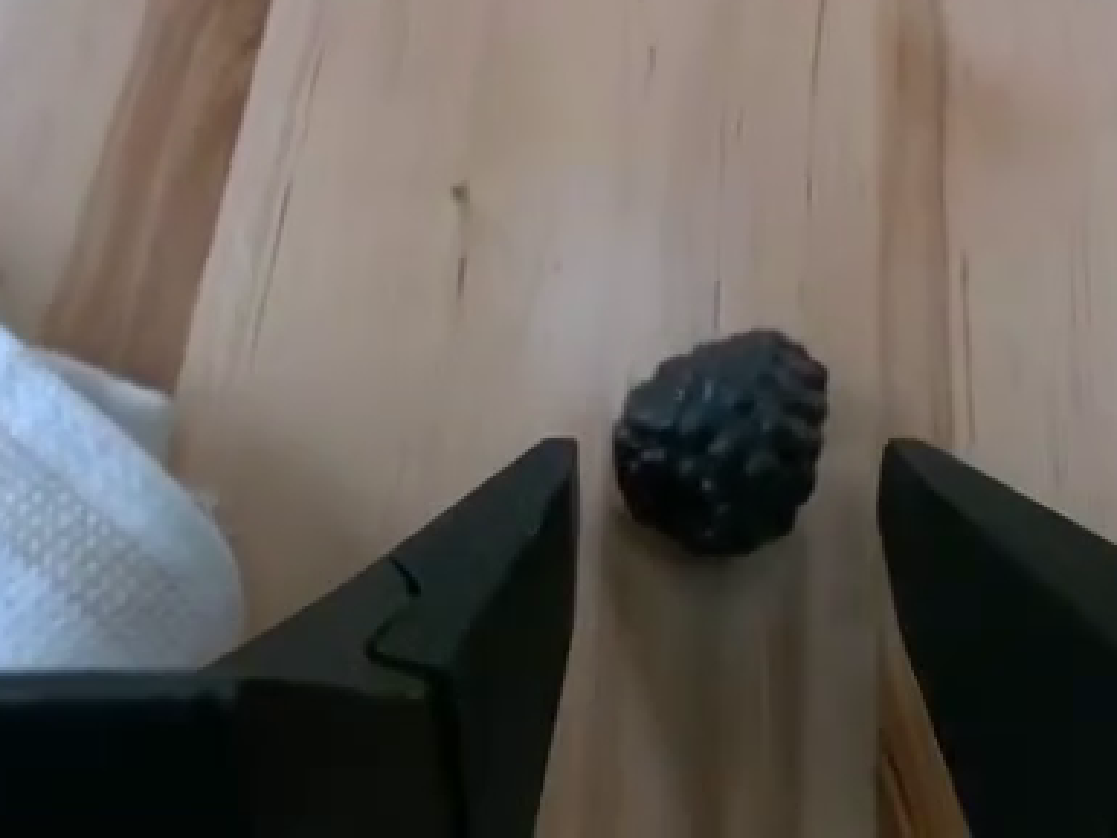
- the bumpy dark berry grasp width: 2.4 cm
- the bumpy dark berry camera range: 10.4 cm
